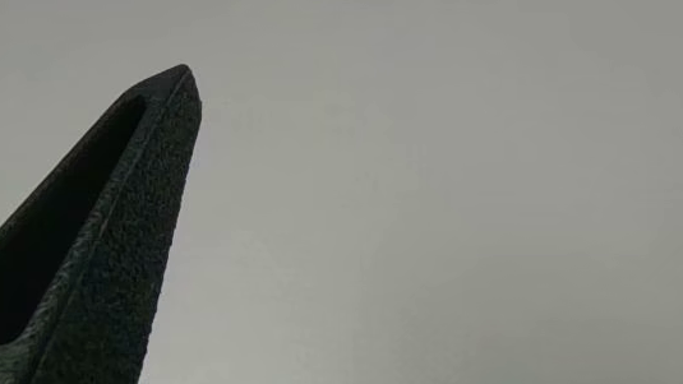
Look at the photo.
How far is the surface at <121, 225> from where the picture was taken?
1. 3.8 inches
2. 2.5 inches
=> 1
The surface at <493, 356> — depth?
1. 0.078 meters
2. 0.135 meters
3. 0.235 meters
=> 3
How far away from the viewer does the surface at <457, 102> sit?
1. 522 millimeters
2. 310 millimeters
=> 2
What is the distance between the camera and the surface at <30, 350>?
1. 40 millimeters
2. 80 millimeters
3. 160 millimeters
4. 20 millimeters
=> 2
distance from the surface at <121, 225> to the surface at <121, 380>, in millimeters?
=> 17 millimeters
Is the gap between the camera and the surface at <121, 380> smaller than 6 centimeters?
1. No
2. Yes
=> 1
